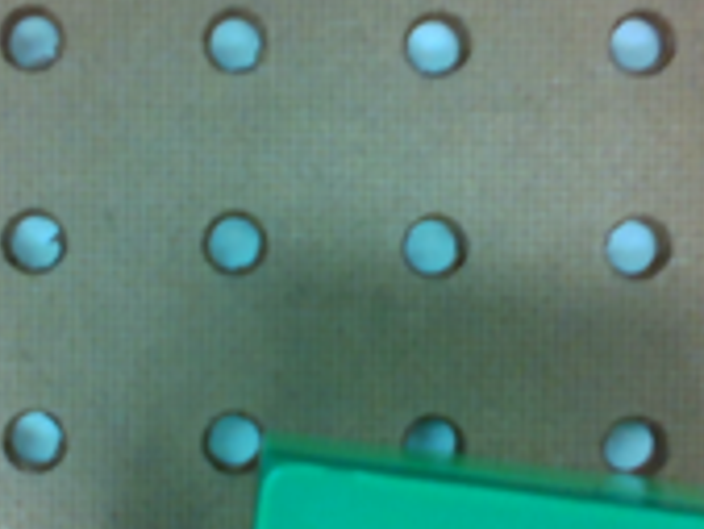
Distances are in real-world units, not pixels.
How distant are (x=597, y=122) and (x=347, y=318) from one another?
0.039m

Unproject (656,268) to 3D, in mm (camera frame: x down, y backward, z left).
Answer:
(1, -164, -38)

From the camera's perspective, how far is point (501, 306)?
16.2 cm

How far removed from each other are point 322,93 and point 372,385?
0.122ft

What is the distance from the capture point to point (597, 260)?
163 millimetres

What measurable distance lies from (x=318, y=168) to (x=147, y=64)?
25 mm

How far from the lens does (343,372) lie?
16.0 centimetres

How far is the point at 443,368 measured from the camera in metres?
0.161

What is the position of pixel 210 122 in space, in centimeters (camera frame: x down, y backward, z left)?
(-1.8, -16.0, 1.8)

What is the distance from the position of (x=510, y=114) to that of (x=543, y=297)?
2.3cm

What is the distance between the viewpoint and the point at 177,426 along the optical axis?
0.159m

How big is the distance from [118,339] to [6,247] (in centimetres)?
1.8

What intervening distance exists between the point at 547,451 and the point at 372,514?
0.040m

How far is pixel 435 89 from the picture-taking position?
16.2 cm

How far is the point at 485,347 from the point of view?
0.530ft

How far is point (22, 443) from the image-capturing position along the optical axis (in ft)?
0.523

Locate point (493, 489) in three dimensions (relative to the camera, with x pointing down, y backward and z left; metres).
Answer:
(0.023, -0.131, -0.014)

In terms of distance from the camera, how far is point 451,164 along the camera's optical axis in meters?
0.162
